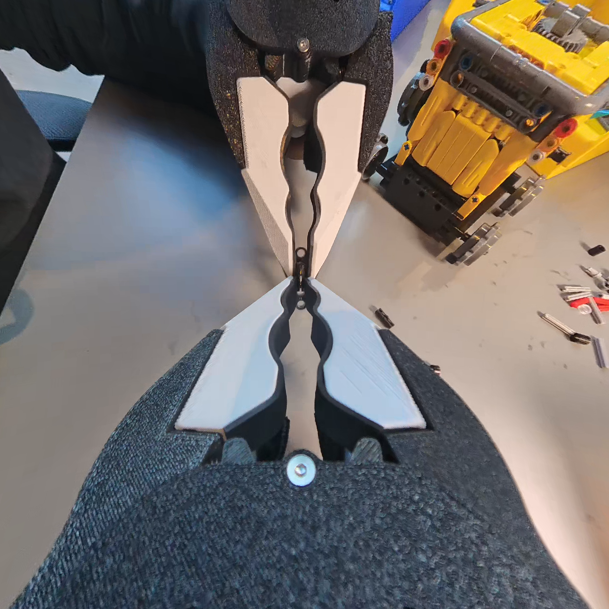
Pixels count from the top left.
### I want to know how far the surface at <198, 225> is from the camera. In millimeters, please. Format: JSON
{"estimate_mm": 200}

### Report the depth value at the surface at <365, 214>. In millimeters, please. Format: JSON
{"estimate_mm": 223}

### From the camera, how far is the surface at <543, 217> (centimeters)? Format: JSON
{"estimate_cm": 24.7}

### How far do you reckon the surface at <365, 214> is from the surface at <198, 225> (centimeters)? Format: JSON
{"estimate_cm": 13.9}

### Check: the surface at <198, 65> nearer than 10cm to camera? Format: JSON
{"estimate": false}

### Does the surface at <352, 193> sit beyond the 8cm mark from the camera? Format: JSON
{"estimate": true}

